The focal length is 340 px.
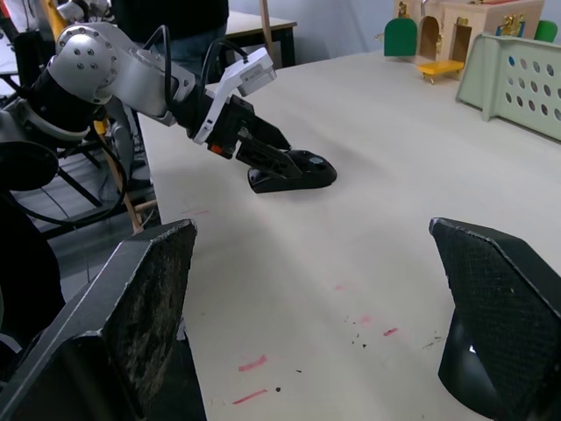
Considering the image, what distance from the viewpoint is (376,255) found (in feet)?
1.002

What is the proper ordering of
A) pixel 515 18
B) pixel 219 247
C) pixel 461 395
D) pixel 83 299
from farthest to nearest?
pixel 515 18
pixel 219 247
pixel 461 395
pixel 83 299

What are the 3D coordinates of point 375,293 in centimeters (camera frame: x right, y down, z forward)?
(7.7, 7.0, 27.1)

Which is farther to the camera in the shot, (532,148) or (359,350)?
(532,148)

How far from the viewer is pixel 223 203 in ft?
1.312

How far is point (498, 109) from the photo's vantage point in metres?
0.503

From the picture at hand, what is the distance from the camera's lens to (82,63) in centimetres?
31.2

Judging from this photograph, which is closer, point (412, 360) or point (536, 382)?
point (536, 382)

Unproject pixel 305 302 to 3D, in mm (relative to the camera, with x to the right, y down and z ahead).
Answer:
(21, 77, 271)

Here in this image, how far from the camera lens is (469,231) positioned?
0.274 ft

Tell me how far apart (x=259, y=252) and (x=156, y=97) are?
0.186 m

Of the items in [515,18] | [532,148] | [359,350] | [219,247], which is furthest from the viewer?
[515,18]

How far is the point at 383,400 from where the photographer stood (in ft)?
0.669

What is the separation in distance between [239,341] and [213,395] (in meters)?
0.040

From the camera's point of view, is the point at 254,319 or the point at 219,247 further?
the point at 219,247

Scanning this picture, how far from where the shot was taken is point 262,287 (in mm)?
288

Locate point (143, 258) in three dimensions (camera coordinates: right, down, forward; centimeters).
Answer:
(-2.7, 1.1, 6.8)

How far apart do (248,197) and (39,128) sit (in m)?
0.228

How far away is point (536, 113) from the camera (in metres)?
0.455

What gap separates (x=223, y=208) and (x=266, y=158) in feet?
0.247

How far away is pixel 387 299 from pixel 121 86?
0.313 m

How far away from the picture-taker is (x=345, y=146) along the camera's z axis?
0.494 metres

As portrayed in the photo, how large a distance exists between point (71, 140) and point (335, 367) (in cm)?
34.7
